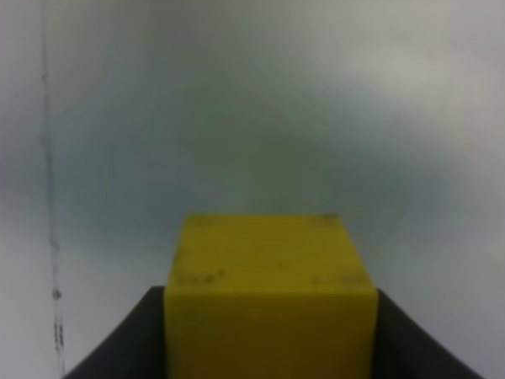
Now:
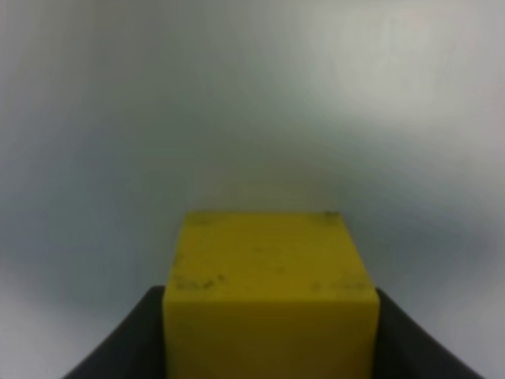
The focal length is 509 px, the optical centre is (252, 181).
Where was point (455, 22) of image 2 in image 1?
out of view
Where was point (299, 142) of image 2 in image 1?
[330, 87]
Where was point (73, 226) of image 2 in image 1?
[137, 151]
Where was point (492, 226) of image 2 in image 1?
[488, 169]
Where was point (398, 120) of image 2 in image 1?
[413, 72]
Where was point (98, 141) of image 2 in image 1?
[165, 78]
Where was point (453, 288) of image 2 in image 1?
[451, 224]
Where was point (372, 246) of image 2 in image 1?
[385, 182]
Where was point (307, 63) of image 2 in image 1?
[341, 20]
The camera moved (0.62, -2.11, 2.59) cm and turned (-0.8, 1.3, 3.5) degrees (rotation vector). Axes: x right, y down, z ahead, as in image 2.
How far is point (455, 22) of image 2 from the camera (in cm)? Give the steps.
In image 1: out of view, so can't triangulate
Estimated depth ≈ 11.1 cm
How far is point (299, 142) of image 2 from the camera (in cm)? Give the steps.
In image 1: (330, 87)
Lens distortion: small
Corrected for the turn = (330, 87) rotated by (0.8, -1.3, -3.5) degrees = (312, 76)
Parallax in y = 76 - 142 = -66 px
Pixels from centre = 76 - 181 = -105 px
Depth = (focal length * move down - pixels from centre * move ahead) / parallax = (509 * (-2.11) - (-105) * 2.59) / (-66) = (-1073.99 - (-271.95)) / (-66) = -802.04 / (-66) = 12.2 cm
